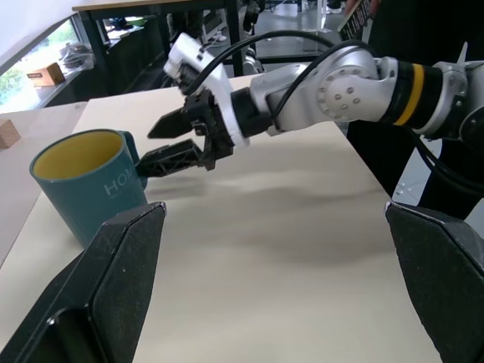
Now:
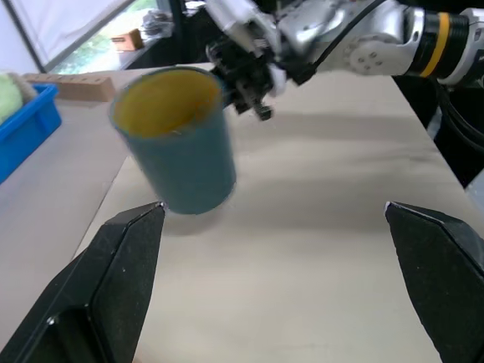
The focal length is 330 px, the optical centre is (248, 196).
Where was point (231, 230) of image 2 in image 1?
[175, 290]
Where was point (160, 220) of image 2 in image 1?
on the gripper
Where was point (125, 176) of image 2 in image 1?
[48, 238]
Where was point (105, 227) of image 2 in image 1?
on the gripper
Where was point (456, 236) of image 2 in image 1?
on the gripper
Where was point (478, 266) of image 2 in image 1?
on the gripper
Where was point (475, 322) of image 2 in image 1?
on the gripper
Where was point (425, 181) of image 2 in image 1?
[368, 207]
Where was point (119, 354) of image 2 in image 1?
on the gripper
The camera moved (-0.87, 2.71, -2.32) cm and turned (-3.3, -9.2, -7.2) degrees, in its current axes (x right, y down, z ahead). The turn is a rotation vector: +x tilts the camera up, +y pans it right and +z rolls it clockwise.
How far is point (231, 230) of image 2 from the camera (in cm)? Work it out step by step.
Match in image 1: (175, 290)
Lens distortion: small
With the camera's turn undone = (175, 290) rotated by (3.3, 9.2, 7.2) degrees = (220, 262)
Parallax in y = 262 - 230 = 32 px
Pixels from centre = 262 - 196 = 66 px
Depth = (focal length * move down - pixels from centre * move ahead) / parallax = (330 * 2.71 - 66 * (-2.32)) / 32 = (894.3 - (-153.12)) / 32 = 1047.42 / 32 = 32.7 cm
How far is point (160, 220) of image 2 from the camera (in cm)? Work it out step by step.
Match in image 1: it moves with the camera, so can't triangulate
Depth by eye: about 9.8 cm
